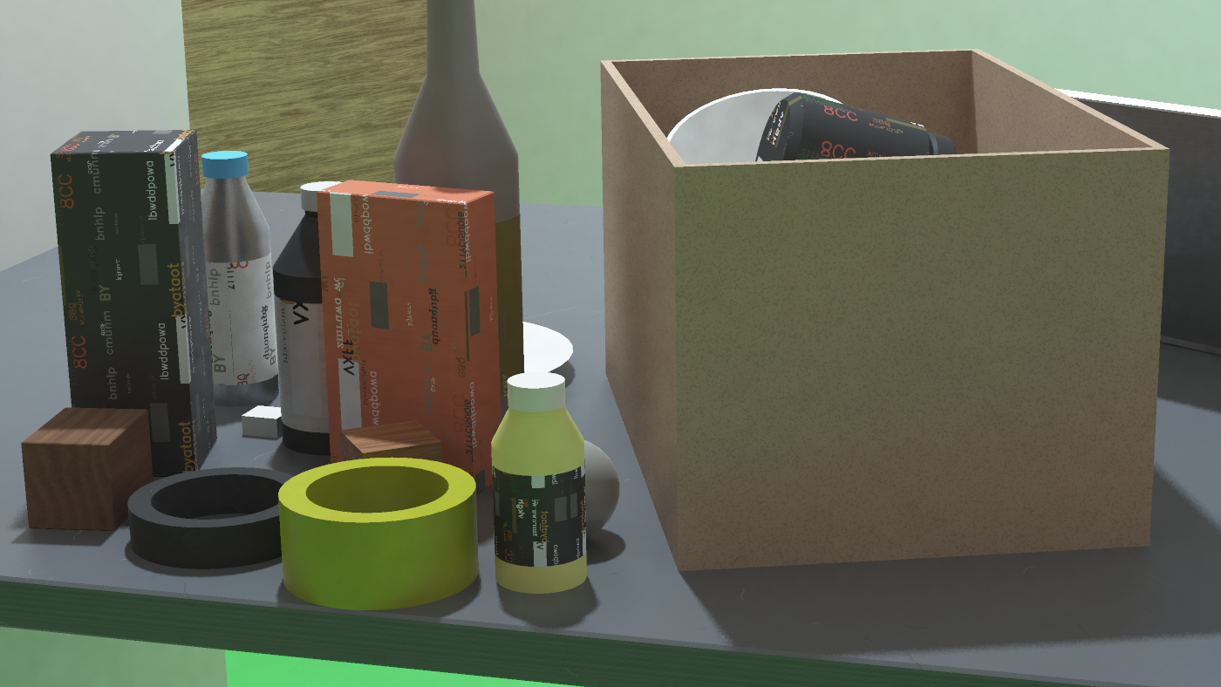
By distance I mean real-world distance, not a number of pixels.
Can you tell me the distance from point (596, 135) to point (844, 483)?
13.845 ft

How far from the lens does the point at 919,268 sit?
1164 mm

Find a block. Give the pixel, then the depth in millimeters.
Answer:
(262, 422), 1432 millimeters

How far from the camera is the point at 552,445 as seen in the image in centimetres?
115.0

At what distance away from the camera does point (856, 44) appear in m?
4.817

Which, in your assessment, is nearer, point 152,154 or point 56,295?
point 152,154

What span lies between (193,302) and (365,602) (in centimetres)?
29.4

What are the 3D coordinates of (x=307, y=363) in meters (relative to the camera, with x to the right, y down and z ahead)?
(-0.188, 0.013, 1.382)

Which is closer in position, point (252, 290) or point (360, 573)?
point (360, 573)

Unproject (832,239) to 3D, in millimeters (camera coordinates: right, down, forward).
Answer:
(115, -54, 1155)

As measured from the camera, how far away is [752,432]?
1.179 m

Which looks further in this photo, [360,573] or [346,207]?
[346,207]

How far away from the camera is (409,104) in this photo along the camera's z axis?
5.616 metres

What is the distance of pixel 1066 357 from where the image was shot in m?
1.186

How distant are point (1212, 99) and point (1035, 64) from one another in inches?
15.43

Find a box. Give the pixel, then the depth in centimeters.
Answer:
(412, 315), 130.2 centimeters

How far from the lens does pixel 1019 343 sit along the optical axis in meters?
1.181

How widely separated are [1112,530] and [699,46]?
13.009ft

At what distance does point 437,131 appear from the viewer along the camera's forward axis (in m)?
1.328
